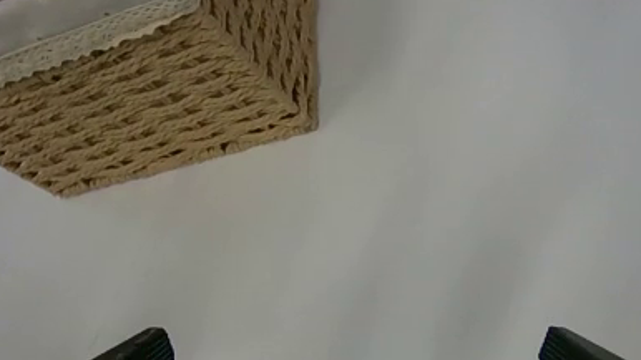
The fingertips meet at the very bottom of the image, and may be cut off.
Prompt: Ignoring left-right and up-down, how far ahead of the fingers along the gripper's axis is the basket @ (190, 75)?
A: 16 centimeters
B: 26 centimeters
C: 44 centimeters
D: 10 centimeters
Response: B: 26 centimeters

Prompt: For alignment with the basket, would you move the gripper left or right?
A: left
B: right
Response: A: left

